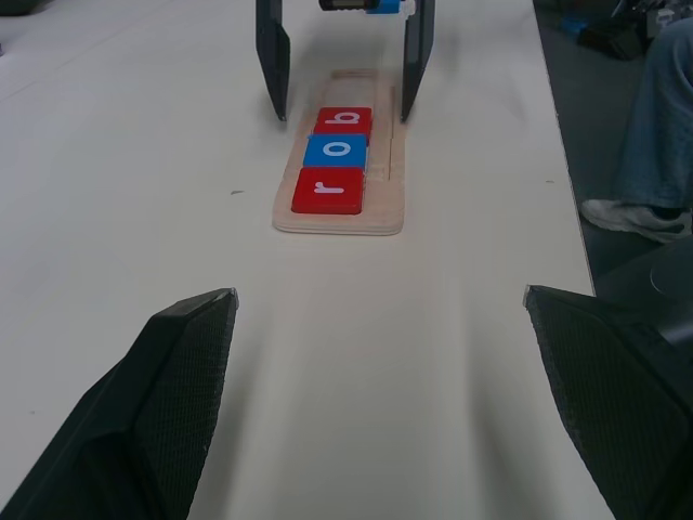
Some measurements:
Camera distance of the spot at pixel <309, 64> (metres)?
0.301 metres
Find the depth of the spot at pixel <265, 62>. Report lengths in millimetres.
236 millimetres
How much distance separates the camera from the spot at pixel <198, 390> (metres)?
0.078 metres
